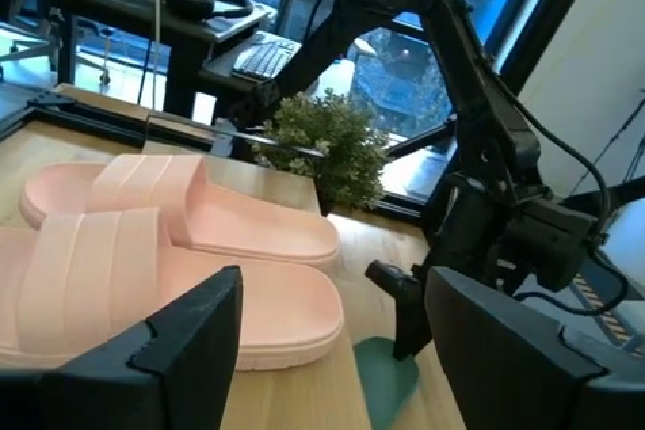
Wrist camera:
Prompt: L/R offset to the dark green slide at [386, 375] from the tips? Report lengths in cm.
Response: 10.3 cm right, roughly.

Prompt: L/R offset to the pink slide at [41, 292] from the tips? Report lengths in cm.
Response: 13.6 cm left, roughly.

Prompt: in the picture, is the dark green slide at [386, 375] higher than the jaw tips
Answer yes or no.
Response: No.

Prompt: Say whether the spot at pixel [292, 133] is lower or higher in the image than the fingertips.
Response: In the image, the spot at pixel [292, 133] appears higher than the fingertips.

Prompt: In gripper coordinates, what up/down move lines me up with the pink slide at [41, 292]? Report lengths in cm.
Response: Shift 6.1 cm down.

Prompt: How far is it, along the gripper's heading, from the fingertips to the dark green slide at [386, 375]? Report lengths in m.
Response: 0.301 m from the fingertips.

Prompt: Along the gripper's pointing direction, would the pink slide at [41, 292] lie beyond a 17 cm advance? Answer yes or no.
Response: No

